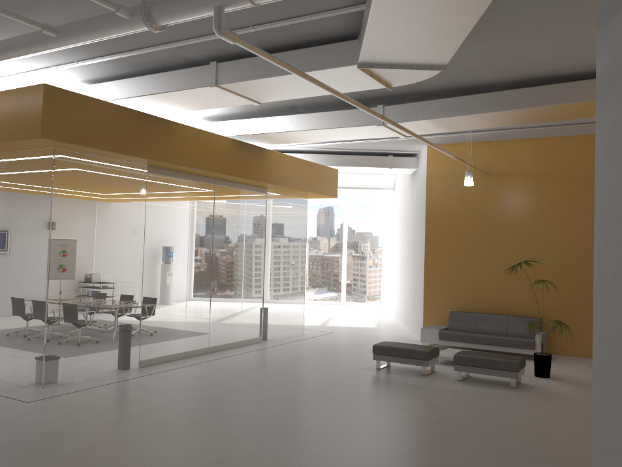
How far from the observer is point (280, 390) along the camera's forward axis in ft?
26.8

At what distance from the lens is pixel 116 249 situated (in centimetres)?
897

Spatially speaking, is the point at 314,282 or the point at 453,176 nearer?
the point at 453,176

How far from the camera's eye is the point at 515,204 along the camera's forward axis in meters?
12.3

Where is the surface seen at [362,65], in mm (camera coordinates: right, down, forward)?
(586, -1904, 6543)

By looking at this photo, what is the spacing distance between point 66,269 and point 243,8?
14.9 ft

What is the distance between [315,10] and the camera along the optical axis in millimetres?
6050

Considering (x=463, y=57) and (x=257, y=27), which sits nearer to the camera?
(x=257, y=27)

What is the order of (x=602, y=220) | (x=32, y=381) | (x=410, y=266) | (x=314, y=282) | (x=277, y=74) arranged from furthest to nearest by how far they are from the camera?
1. (x=314, y=282)
2. (x=410, y=266)
3. (x=32, y=381)
4. (x=277, y=74)
5. (x=602, y=220)

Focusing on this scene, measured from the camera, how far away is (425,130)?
31.4ft

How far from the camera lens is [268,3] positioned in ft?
19.5

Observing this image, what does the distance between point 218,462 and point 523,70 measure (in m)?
6.19

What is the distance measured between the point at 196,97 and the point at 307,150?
6560 mm

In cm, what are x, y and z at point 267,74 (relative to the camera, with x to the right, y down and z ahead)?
(-54, -198, 719)

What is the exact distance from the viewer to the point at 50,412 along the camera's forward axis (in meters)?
6.83

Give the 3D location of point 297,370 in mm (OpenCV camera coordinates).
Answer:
(-213, 2254, 9547)

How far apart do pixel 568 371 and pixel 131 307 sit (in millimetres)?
7526

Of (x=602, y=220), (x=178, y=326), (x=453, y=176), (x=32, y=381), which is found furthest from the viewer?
(x=453, y=176)

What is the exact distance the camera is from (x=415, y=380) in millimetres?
9063

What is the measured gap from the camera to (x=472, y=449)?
5.93m

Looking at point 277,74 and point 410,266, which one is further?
point 410,266

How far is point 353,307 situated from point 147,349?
1190cm

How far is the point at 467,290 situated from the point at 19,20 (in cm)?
1012
